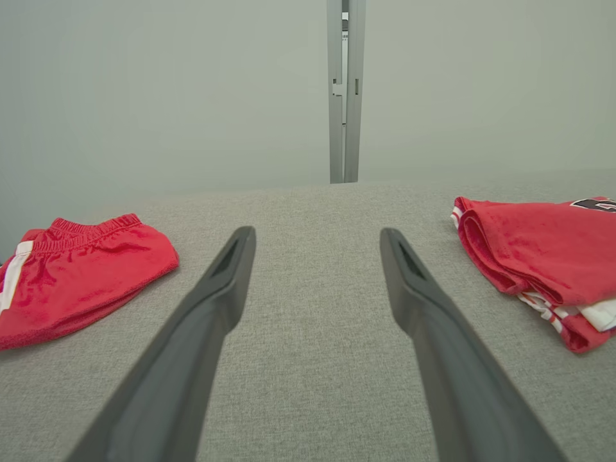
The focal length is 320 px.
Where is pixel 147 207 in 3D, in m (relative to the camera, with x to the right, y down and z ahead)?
(-0.248, -0.036, 0.479)

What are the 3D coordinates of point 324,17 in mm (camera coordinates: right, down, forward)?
(36, -465, 655)

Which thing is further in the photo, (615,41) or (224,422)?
(615,41)

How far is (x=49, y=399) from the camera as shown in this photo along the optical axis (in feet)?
0.717

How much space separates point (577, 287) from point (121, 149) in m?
0.883

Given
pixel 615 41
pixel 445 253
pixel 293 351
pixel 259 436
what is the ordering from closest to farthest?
pixel 259 436
pixel 293 351
pixel 445 253
pixel 615 41

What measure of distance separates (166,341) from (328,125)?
76.9cm

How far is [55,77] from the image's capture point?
26.13 inches

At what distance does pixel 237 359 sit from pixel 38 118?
827 mm

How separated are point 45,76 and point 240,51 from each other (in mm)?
440

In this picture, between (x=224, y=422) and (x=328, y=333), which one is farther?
(x=328, y=333)

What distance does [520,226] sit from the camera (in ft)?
0.983

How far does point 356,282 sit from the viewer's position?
29.9cm

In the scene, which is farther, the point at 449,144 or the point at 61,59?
the point at 449,144

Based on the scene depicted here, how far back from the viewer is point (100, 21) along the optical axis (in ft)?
2.037

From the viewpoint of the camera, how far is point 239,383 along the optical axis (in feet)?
0.740

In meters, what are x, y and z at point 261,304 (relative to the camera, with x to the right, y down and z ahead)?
(-0.042, 0.066, 0.282)

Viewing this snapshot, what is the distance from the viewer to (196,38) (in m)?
0.653

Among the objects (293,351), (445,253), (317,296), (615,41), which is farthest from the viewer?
(615,41)

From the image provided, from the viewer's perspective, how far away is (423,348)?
78mm

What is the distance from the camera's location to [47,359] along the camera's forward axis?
0.247 metres

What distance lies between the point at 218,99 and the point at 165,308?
58.4 centimetres

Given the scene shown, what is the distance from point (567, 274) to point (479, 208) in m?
0.090
